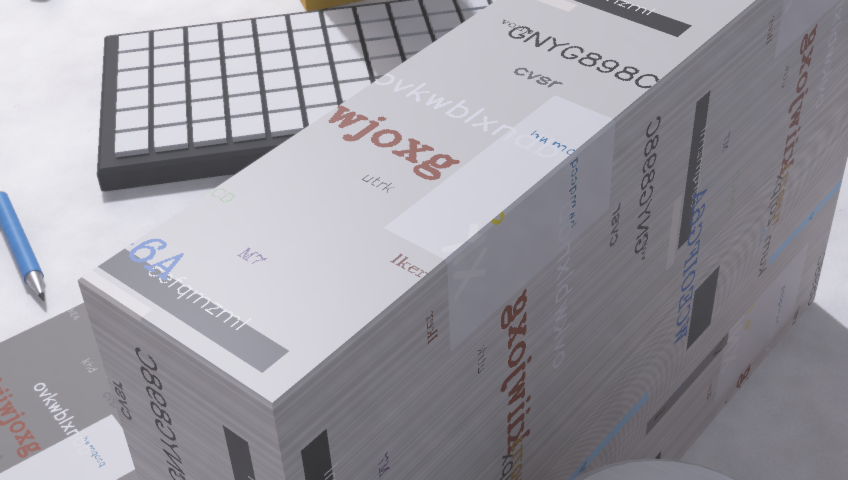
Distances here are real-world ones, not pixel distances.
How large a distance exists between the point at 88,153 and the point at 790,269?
351mm

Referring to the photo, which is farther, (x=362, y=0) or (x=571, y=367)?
(x=362, y=0)

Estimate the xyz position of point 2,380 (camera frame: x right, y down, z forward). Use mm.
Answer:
(-165, 55, 474)

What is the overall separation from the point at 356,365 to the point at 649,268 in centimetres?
13.2

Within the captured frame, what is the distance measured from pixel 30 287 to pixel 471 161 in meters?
0.323

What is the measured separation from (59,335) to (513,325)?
0.262 metres

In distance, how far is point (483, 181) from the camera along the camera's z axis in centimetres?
27.5

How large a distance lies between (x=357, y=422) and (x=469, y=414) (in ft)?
0.158

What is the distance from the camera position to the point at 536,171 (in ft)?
0.909

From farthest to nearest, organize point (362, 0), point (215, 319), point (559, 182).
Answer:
1. point (362, 0)
2. point (559, 182)
3. point (215, 319)

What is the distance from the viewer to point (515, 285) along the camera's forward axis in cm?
28.5

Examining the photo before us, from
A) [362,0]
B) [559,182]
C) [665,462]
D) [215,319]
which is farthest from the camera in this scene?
[362,0]

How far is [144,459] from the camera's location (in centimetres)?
28.9

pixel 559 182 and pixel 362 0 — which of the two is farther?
pixel 362 0

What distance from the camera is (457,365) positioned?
0.278 metres

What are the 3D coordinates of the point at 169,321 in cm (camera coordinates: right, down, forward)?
(-5.1, 1.6, 24.4)

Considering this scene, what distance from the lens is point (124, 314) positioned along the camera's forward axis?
24.9cm

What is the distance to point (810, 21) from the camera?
37.1 centimetres

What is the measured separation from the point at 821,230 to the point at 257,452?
30.7 cm

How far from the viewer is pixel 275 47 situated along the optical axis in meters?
0.655

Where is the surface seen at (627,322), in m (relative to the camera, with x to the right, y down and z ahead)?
(0.059, 0.024, 0.352)

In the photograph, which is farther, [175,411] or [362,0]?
[362,0]

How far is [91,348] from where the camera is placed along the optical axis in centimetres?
48.5
